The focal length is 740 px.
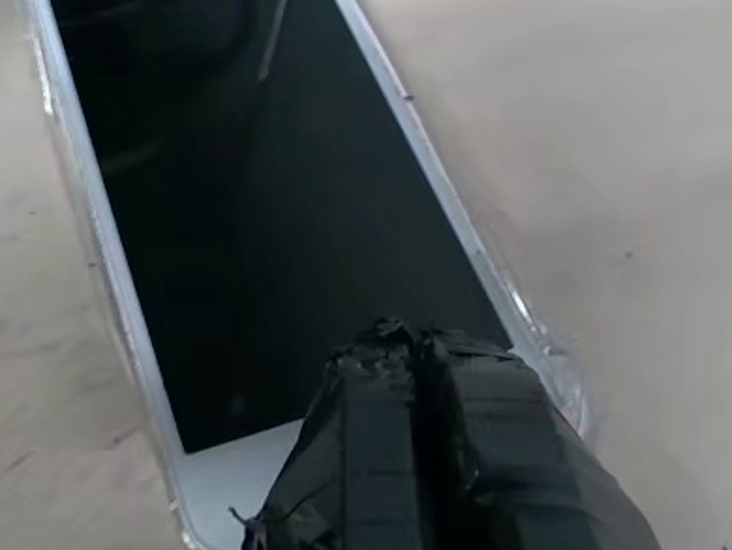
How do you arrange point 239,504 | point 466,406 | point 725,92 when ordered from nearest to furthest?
point 466,406 → point 239,504 → point 725,92

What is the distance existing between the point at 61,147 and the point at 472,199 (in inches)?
2.81

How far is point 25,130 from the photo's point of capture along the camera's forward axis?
0.417 feet

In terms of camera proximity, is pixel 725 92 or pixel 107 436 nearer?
pixel 107 436

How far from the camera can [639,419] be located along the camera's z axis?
0.112 metres

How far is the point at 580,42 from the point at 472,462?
10.7 cm

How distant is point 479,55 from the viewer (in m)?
0.143

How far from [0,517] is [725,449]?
0.343 feet

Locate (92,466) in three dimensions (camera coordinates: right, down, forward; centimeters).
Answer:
(-3.8, 2.7, 10.1)

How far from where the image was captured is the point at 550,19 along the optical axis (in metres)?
0.148

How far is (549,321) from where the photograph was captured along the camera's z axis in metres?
0.119

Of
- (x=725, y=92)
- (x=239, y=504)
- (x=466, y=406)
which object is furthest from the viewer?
(x=725, y=92)

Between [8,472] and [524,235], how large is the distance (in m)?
0.088

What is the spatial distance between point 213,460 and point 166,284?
0.029 meters

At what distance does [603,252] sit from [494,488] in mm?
74

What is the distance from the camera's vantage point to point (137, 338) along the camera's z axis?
4.38 inches

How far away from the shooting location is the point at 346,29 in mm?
140

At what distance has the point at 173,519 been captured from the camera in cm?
9.9

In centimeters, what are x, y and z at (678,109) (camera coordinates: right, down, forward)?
(5.8, -3.1, 14.0)

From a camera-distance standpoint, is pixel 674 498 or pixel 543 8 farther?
pixel 543 8

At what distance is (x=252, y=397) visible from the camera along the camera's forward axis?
0.107 m

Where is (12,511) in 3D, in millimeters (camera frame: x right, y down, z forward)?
(-49, 33, 98)

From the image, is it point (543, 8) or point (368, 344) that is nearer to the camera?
point (368, 344)
